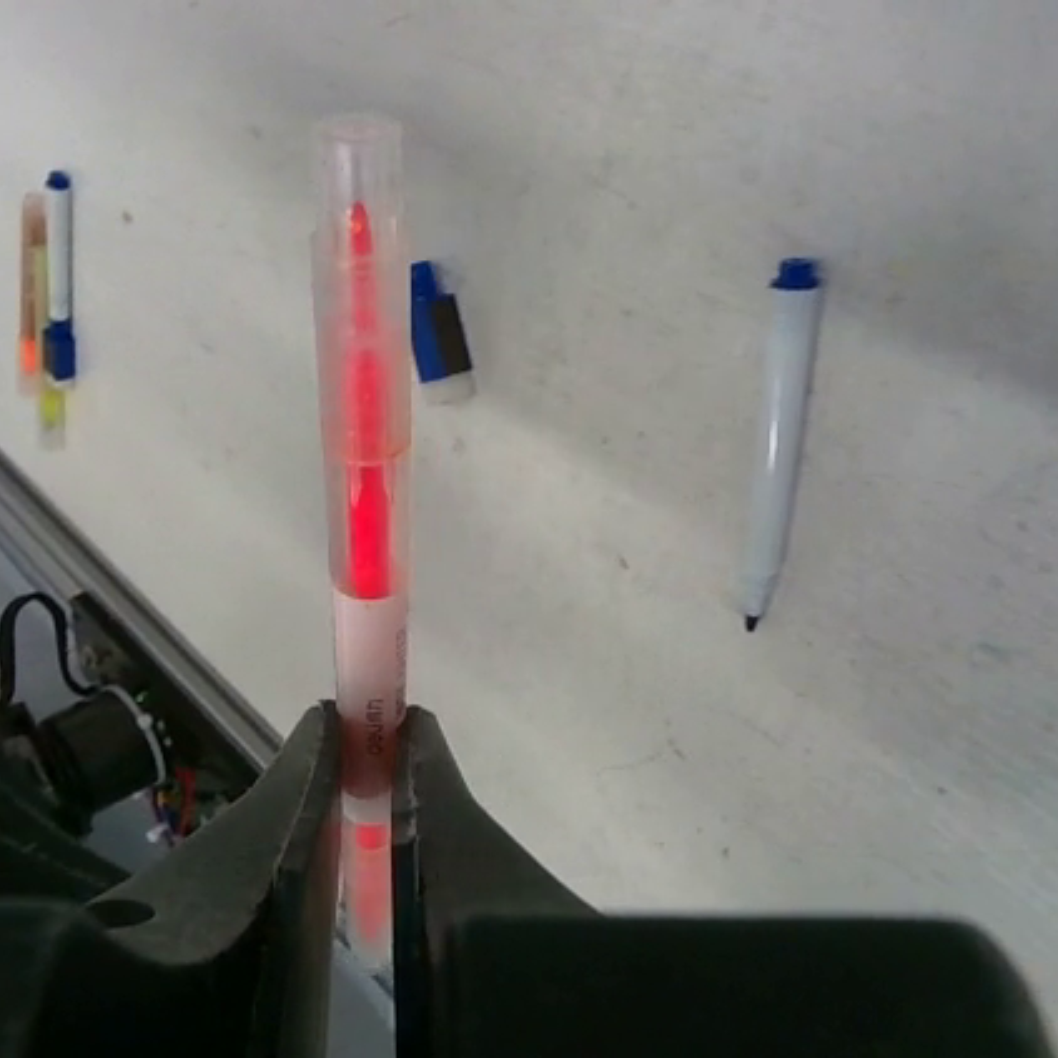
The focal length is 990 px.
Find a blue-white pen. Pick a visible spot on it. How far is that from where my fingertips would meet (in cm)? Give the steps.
Where the fingertips would meet: at (374, 726), depth ≈ 14.9 cm
Blue-white pen: at (798, 289), depth ≈ 20.5 cm
Forward = object depth − fingertip depth = 20.5 − 14.9 = 5.6 cm
Right of the fingertips ≈ 8.6 cm
Down from the fingertips ≈ -8.5 cm
Straight-line distance = √(forward² + right² + down²) = √(5.6² + 8.6² + (-8.5)²) = 13.3 cm
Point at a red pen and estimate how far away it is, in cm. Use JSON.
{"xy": [362, 269], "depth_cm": 9.4}
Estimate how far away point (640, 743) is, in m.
0.294
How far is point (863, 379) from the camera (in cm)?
20.4
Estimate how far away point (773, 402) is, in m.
0.221
